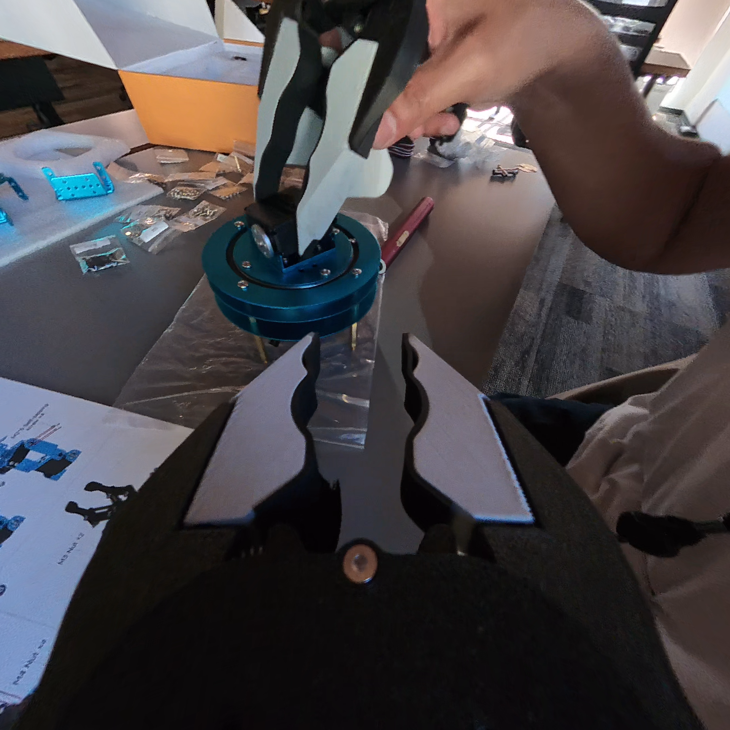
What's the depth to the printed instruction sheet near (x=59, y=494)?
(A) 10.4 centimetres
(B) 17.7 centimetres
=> B
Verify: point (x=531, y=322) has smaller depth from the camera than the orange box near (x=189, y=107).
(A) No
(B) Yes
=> A
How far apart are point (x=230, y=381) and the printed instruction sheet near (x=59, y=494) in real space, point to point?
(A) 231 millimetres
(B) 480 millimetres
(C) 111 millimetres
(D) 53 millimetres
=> C
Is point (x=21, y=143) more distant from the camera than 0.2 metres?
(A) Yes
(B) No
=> A
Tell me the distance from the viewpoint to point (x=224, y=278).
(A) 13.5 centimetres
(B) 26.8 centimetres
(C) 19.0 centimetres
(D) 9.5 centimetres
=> C
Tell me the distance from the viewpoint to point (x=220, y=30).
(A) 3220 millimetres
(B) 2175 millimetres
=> B
